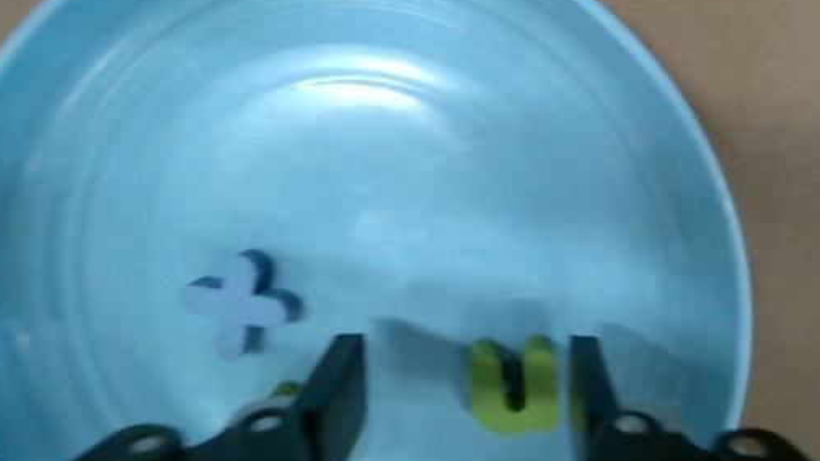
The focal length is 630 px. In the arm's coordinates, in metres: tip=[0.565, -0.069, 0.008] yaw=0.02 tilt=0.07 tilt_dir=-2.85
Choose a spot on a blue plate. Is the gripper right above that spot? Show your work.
Blue plate: at (352, 88)
Going straight down, the gripper lands at: (464, 390)
Error right in the picture ~ -0.028 m
Error up in the picture ~ 0.080 m
Picture right, in the arm's axes = (cos(yaw), sin(yaw)) = (cos(0.02), sin(0.02)) = (1.000, 0.020)
Picture up, in the arm's axes = (-sin(yaw), cos(yaw)) = (-0.020, 1.000)
Move = error right * picture right + error up * picture up = -0.028 * (1.000, 0.020) + 0.080 * (-0.020, 1.000) = (-0.030, 0.079) m
Target = tip + move = (0.565, -0.069) + (-0.030, 0.079) = (0.535, 0.010) m
Distance to move = sqrt((-0.030)**2 + 0.079**2) = 0.085 m
Lined up (within 0.02 m)? 0.085 >= 0.02, so no
